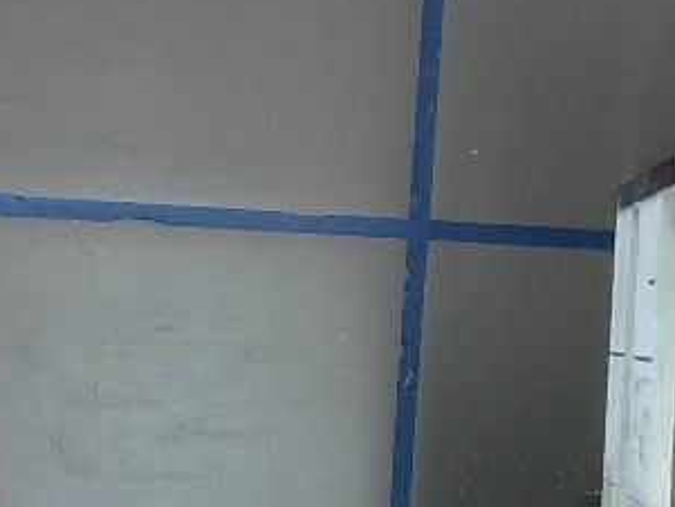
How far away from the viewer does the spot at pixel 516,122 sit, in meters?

about 0.493 m

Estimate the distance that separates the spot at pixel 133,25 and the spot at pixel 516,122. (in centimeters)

about 18.4 cm

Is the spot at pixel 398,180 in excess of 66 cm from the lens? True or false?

false

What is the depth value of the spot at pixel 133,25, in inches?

about 19.5 in

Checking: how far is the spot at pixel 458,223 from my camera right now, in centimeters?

about 49.7 cm

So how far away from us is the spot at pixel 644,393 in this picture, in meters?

about 0.349 m

